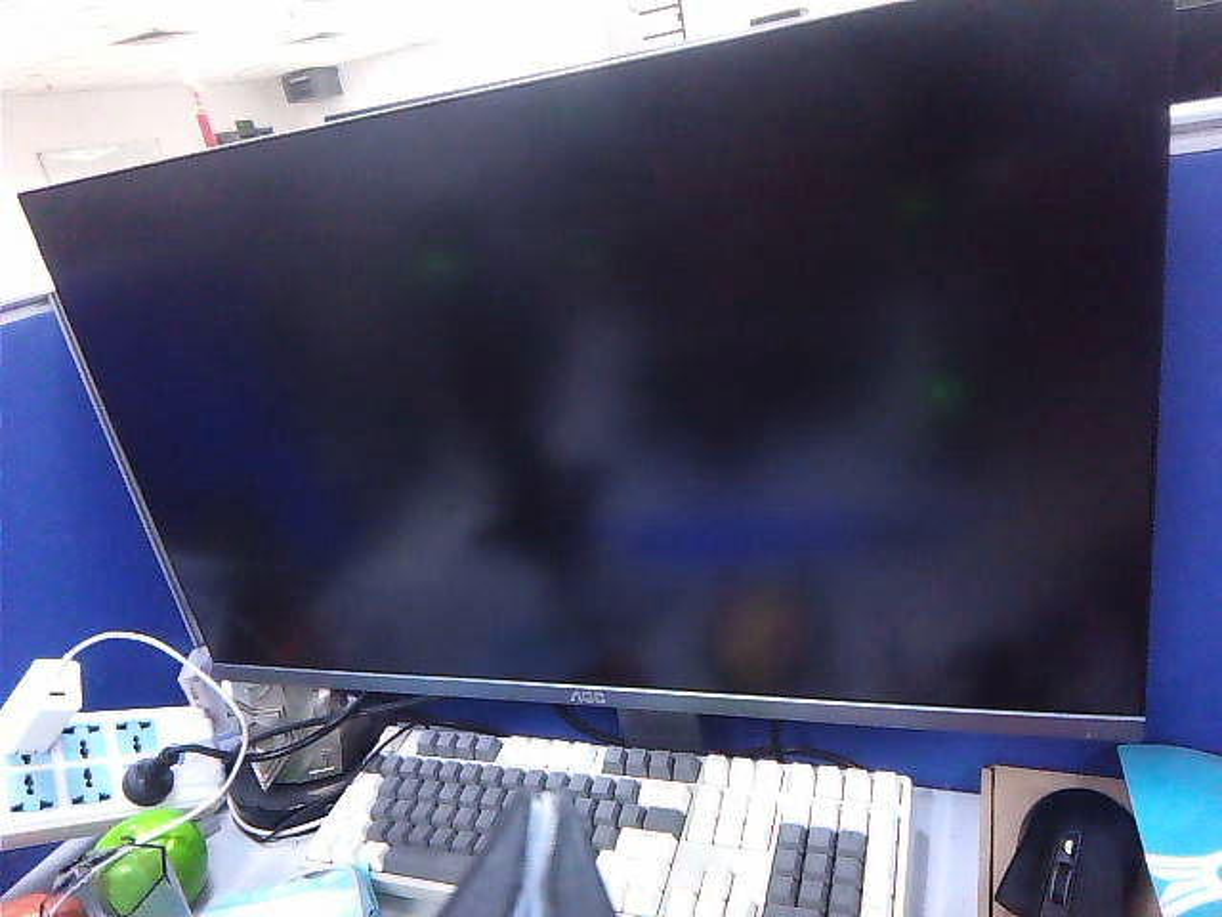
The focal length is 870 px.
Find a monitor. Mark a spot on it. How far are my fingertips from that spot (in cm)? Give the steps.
Where the fingertips would meet: pixel (540, 794), depth ~ 9.6 cm
Monitor: pixel (631, 383), depth ~ 45.0 cm
Forward = object depth - fingertip depth = 45.0 - 9.6 = 35.4 cm
Right of the fingertips ~ 1.4 cm
Down from the fingertips ~ -7.5 cm
Total distance = sqrt(forward**2 + right**2 + down**2) = sqrt(35.4**2 + 1.4**2 + (-7.5)**2) = 36.2 cm
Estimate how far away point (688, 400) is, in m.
0.445
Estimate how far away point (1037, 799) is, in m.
0.594
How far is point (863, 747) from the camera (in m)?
0.653
